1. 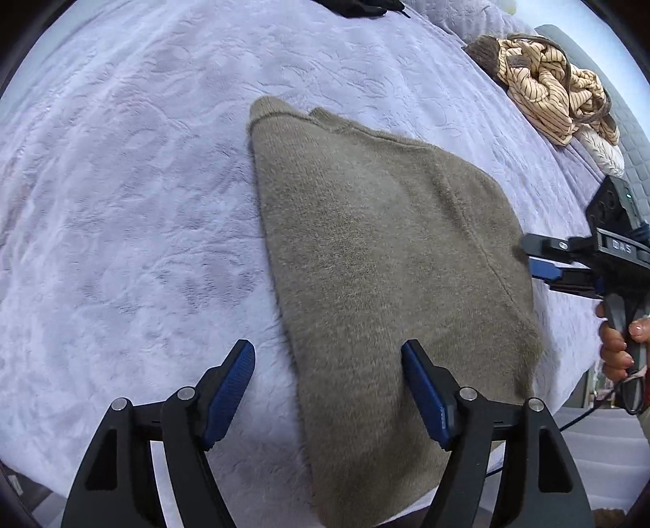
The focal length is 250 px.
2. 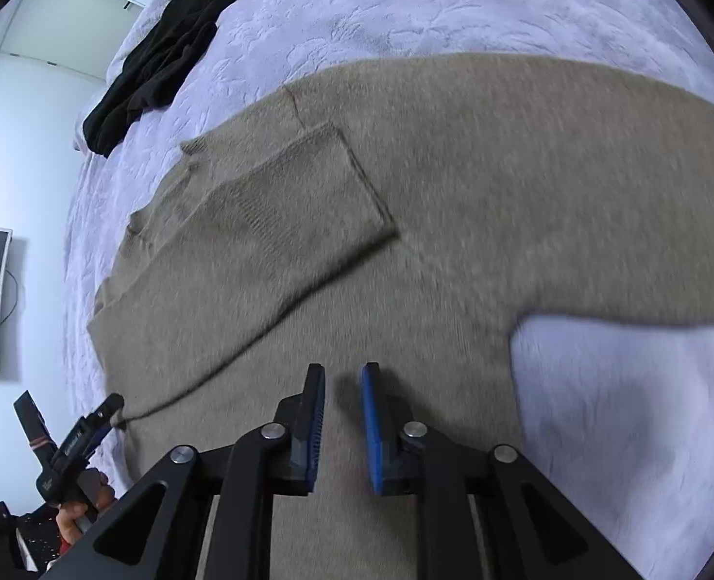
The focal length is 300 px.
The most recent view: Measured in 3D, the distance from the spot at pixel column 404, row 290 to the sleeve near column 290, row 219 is 0.078 meters.
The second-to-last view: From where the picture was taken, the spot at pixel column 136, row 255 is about 0.149 meters away.
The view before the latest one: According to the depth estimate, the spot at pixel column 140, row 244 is 0.151 meters from the camera.
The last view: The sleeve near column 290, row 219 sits 0.162 meters from the camera.
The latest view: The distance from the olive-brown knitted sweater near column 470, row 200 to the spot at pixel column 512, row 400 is 0.085 meters.
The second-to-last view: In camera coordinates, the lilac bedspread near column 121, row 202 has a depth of 0.149 meters.
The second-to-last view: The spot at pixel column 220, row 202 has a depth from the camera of 0.174 meters.
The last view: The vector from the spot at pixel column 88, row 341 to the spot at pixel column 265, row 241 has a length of 0.427 meters.
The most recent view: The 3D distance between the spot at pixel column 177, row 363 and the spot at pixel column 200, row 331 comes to 0.042 meters.
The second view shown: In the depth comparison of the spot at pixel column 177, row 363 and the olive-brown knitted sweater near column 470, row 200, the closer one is the olive-brown knitted sweater near column 470, row 200.
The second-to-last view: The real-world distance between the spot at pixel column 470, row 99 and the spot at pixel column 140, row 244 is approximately 0.557 meters.
